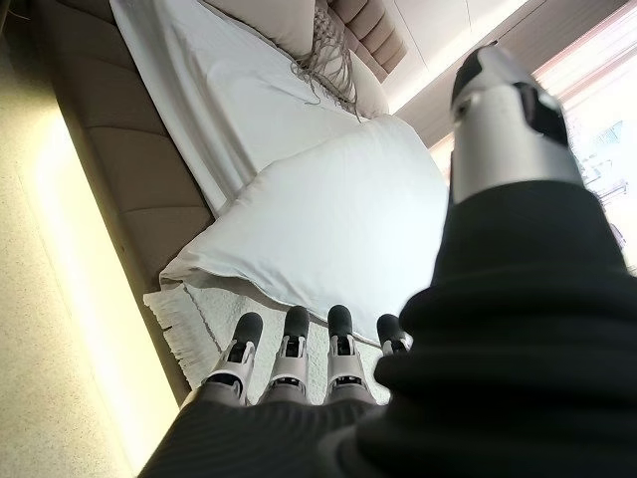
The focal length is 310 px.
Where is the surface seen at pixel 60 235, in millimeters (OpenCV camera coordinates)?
(-502, -18, 602)

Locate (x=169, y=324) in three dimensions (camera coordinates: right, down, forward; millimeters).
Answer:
(-231, 125, 484)

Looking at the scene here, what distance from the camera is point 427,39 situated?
2.020m

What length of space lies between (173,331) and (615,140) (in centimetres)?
292.7

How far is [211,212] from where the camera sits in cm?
64.6

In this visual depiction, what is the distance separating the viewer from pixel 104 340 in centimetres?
55.9

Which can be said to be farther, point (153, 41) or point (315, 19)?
point (315, 19)

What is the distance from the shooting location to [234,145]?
63.5cm

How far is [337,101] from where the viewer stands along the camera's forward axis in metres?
1.460

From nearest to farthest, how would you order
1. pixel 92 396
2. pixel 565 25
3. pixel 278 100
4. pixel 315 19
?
pixel 92 396 → pixel 278 100 → pixel 315 19 → pixel 565 25

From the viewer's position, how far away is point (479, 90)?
2.92 inches

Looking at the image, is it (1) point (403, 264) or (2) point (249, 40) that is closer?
(1) point (403, 264)

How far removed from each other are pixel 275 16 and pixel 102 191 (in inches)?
33.81

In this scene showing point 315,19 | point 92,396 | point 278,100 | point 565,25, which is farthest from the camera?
point 565,25

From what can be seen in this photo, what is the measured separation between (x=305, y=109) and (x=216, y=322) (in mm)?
782

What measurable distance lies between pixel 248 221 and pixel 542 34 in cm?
270.3

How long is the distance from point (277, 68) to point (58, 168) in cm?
69.9

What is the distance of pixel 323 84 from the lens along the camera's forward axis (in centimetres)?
136.1

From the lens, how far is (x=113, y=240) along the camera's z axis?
1.745 feet

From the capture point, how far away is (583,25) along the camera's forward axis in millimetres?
2077

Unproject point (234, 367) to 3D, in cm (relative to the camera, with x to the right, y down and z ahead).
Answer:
(-3.1, 4.6, 11.4)

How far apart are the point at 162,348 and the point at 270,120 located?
1.833 feet

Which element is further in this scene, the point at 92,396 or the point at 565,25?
the point at 565,25
